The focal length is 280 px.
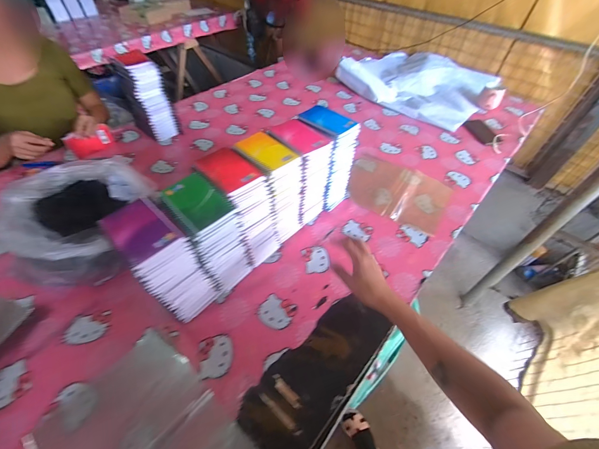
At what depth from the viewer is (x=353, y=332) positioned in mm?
590

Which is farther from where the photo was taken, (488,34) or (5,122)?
(488,34)

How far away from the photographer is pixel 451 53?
1.49m

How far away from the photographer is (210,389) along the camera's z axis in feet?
1.74

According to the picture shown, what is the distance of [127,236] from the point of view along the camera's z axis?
17.09 inches

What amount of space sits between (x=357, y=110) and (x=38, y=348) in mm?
1303

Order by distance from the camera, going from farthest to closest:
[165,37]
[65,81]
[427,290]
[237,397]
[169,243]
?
[165,37]
[427,290]
[65,81]
[237,397]
[169,243]

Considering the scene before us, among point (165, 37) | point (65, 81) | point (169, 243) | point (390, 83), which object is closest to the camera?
point (169, 243)

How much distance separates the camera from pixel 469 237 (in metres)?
1.93

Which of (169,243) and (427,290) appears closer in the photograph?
(169,243)

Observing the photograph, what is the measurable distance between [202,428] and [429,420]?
1233 millimetres

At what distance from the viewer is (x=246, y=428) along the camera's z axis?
19.47 inches

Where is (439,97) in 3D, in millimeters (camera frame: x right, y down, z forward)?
(646, -585, 1276)

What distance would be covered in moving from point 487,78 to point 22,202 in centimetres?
187.9

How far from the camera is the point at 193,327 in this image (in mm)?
602

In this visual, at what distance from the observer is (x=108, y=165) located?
65.5 centimetres

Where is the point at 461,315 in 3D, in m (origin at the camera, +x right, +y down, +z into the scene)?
(0.958, 0.536, 1.636)

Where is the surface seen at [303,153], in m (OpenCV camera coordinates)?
(0.009, -0.155, 0.601)

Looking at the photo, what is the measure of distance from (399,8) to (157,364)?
1.93m

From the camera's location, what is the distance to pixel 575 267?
1639 millimetres

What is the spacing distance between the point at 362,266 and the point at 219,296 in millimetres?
353

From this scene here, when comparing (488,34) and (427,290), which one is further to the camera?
(427,290)

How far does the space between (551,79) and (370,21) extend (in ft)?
3.23
